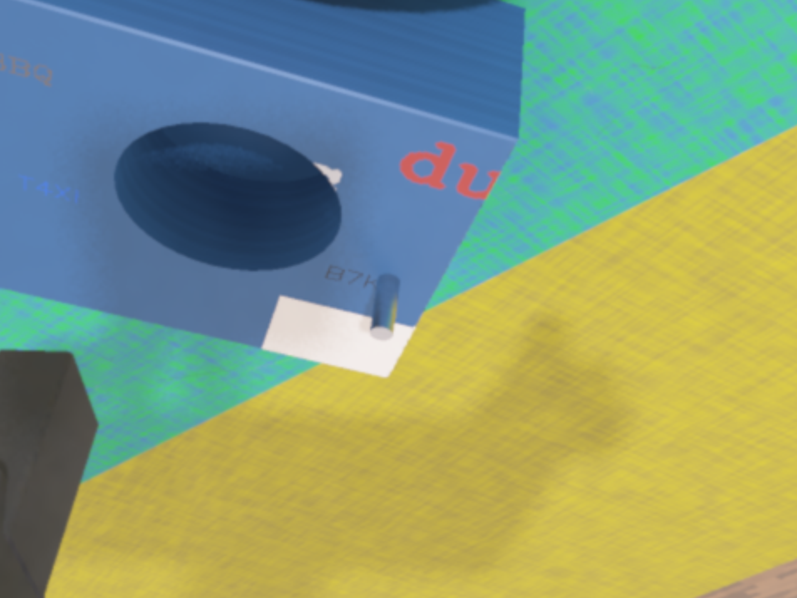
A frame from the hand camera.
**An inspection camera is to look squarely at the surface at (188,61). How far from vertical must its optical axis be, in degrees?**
about 0°

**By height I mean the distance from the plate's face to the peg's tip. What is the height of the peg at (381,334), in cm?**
about 1.3 cm

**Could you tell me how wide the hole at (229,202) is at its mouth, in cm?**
about 4.2 cm

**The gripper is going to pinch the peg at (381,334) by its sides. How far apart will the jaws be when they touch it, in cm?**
about 0.5 cm

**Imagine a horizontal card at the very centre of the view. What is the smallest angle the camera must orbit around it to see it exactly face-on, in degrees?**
about 55°

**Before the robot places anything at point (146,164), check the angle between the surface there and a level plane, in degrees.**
about 90°

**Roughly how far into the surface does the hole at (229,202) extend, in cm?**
about 2.4 cm

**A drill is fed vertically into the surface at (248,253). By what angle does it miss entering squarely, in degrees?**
about 90°

